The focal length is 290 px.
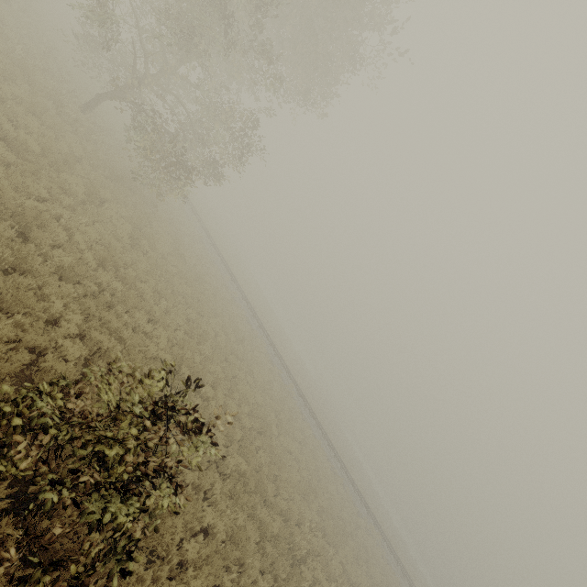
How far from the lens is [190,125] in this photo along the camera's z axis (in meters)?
20.5

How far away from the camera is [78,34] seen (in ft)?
57.6

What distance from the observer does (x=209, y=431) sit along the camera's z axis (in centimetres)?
453

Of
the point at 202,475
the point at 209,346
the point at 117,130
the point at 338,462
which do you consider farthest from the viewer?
the point at 338,462

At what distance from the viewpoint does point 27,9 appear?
54.6ft

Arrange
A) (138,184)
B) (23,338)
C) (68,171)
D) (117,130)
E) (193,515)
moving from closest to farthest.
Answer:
(23,338)
(193,515)
(68,171)
(138,184)
(117,130)

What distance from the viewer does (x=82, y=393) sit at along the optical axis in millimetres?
4027

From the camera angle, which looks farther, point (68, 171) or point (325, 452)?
point (325, 452)

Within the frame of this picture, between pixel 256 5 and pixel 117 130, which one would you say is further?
pixel 117 130

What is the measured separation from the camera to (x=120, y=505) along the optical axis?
11.6 feet

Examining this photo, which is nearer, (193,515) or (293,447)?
(193,515)

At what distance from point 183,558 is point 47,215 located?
889cm

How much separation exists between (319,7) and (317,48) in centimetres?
164

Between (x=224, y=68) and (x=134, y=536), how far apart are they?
25.4 meters

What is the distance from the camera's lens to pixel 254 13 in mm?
11695

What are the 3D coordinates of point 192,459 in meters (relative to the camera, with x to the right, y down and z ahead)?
(-2.92, 4.77, 8.46)

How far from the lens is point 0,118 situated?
28.9 ft

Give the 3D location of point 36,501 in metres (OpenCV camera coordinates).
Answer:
(-4.02, 3.24, 4.58)

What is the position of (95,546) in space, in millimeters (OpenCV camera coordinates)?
(-2506, 3203, 3721)

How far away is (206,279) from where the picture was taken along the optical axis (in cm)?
2045
